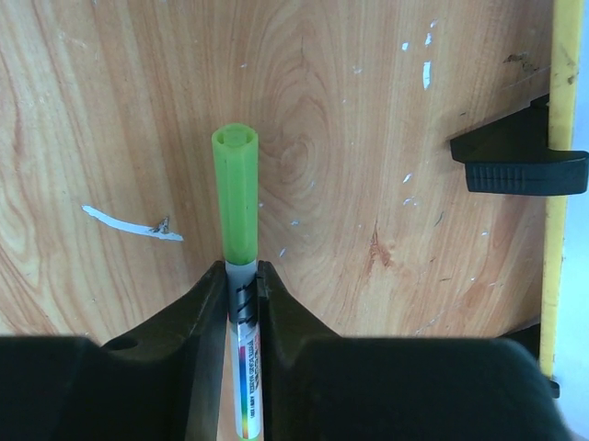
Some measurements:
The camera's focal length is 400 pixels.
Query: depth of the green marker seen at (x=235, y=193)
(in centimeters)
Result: 10.7
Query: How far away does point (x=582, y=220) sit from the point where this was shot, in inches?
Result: 5.6
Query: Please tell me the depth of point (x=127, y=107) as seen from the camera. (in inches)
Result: 4.1
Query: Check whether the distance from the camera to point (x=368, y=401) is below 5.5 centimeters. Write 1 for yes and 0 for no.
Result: 1
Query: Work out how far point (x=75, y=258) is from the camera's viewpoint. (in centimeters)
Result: 12.7
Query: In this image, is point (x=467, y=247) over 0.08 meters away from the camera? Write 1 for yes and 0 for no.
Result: 1
